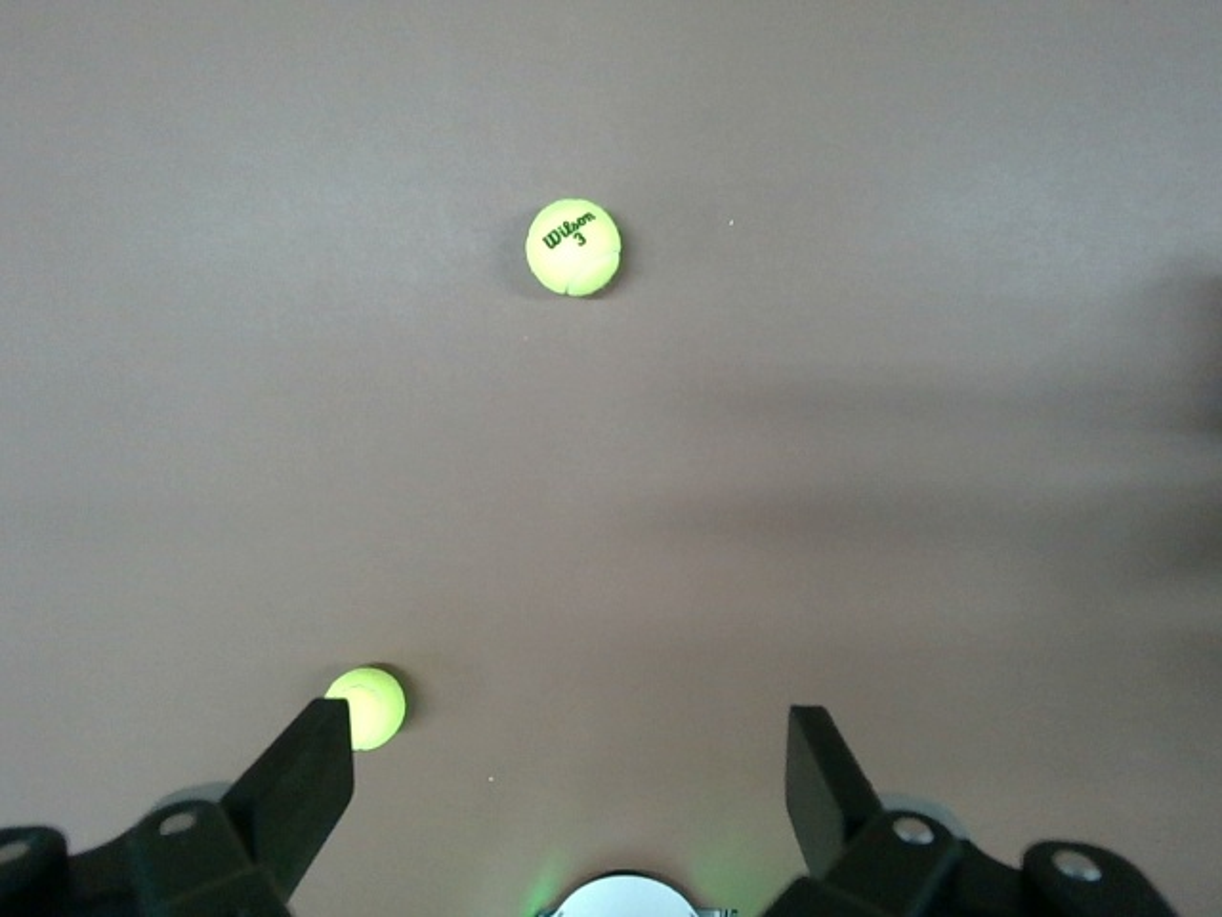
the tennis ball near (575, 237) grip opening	6.7 centimetres
